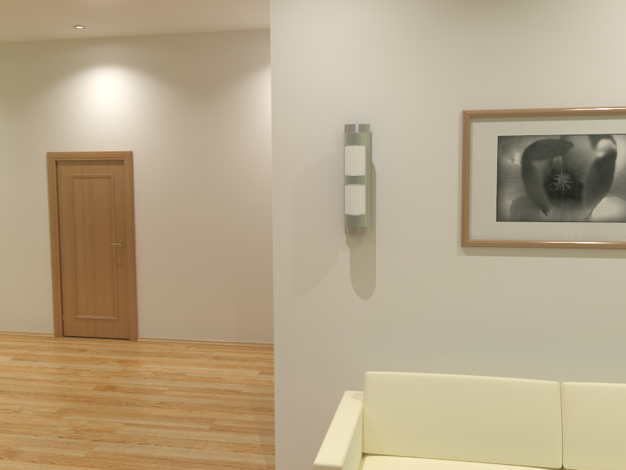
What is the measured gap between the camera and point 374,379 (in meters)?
3.22

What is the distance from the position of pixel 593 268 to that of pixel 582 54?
1.06 metres

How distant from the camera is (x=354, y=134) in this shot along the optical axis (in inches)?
130

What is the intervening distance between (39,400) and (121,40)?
3839mm

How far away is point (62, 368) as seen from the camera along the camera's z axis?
20.7ft

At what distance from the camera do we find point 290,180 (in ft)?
11.6

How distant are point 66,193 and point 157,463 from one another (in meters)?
4.06

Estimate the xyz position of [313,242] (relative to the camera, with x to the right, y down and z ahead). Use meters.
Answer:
(0.00, 0.04, 3.54)

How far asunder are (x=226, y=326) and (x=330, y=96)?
13.6ft

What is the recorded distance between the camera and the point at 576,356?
334 centimetres

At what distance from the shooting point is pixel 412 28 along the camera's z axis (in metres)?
3.34

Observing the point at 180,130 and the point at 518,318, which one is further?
the point at 180,130

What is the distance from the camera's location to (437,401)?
312cm

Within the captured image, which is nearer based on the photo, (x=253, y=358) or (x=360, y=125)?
(x=360, y=125)

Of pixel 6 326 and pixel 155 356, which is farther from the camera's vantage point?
pixel 6 326

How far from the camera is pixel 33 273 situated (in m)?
7.49

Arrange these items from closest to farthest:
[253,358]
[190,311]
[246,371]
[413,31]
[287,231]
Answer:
1. [413,31]
2. [287,231]
3. [246,371]
4. [253,358]
5. [190,311]

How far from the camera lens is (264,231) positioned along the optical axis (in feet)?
22.7

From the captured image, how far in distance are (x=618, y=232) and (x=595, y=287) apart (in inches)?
11.6

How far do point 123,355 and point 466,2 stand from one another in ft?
16.5

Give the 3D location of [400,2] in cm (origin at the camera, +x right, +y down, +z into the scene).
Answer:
(45, -119, 334)

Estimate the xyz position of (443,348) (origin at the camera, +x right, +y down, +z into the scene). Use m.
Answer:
(0.69, 0.60, 3.46)

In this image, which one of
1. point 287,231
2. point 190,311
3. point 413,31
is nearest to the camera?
point 413,31
